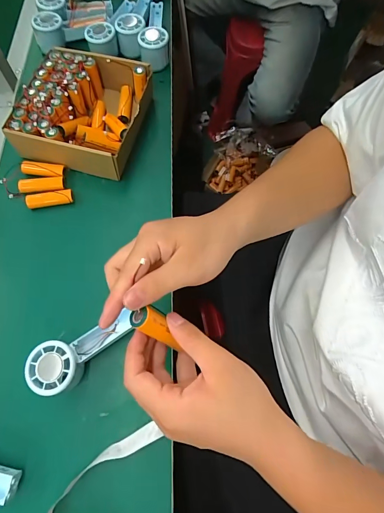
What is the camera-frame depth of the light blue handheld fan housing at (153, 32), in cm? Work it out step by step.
Opposite edges: (151, 2), (162, 70)
True span parallel to the image plane ≈ 13.6 cm
Span in the image = √((162 − 151)² + (70 − 2)²) = 69 px
Focal length ≈ 330 px
Distance = focal length × true span / span in the image = 330 × 13.6 / 69 = 65.0 cm
